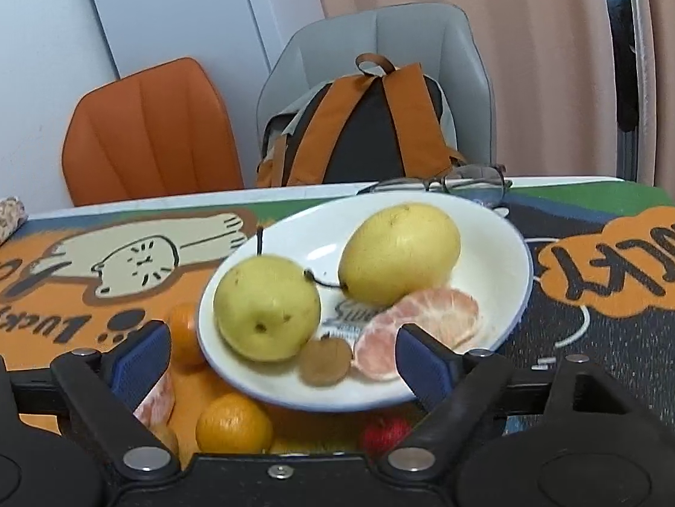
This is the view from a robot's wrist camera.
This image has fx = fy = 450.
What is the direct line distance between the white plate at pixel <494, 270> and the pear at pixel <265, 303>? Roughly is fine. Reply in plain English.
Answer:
The pear at pixel <265, 303> lies at a distance from the white plate at pixel <494, 270> of about 5 inches.
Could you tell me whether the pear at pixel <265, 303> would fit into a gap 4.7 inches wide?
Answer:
yep
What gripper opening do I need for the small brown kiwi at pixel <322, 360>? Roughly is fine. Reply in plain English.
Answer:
The true width of the small brown kiwi at pixel <322, 360> is 1 inch.
